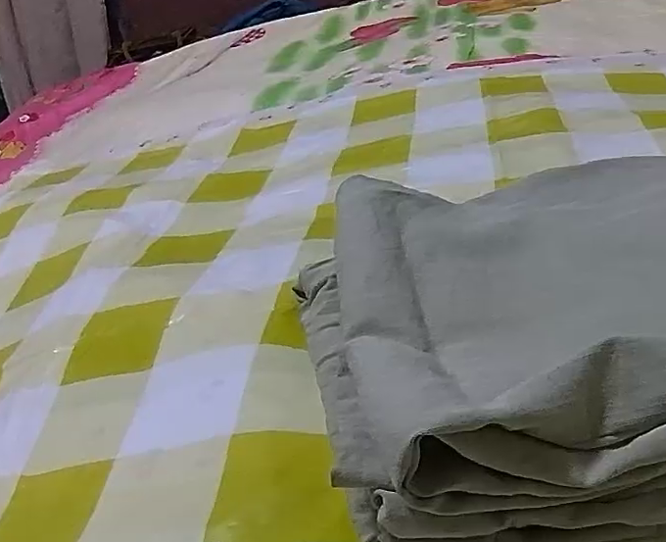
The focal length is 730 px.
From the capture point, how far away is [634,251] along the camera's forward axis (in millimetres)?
284

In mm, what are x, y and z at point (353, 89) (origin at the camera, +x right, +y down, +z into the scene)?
(13, -181, 717)

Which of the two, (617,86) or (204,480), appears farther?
(617,86)

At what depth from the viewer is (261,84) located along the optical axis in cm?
85.9

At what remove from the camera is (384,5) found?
3.911 feet

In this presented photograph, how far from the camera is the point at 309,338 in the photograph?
0.310 meters

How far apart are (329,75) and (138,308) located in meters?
0.484

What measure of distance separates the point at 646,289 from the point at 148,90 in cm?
95.6

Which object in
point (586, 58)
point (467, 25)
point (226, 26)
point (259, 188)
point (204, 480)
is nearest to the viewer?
point (204, 480)

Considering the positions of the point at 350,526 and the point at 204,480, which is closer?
the point at 350,526

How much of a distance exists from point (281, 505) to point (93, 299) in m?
0.228

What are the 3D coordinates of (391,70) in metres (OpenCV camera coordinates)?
(0.052, -0.212, 0.752)

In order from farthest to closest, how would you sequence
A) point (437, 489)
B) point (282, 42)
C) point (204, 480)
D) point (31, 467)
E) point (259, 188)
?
point (282, 42)
point (259, 188)
point (31, 467)
point (204, 480)
point (437, 489)

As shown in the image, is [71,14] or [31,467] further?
[71,14]

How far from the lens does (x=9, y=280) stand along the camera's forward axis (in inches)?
20.37

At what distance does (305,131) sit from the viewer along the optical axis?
642 millimetres

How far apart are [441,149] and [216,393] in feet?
0.924

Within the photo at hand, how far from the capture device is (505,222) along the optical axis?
329 millimetres

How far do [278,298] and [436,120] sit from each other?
0.894 feet

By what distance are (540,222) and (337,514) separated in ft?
0.547

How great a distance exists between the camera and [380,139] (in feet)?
1.856

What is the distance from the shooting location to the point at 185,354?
0.339 metres

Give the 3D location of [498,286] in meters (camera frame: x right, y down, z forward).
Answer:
(0.066, 0.006, 0.288)
